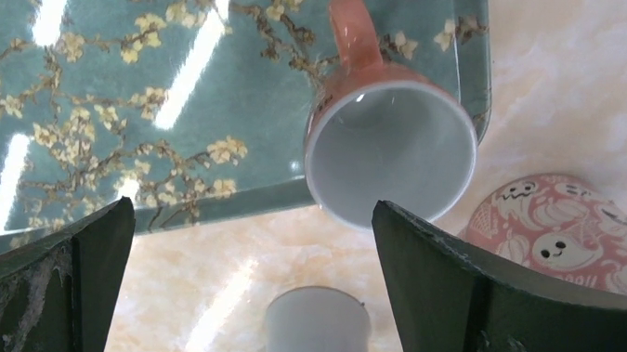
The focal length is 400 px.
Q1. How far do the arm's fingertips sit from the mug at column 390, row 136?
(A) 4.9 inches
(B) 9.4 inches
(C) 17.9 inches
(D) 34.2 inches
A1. A

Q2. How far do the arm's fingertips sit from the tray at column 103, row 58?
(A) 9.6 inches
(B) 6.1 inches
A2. B

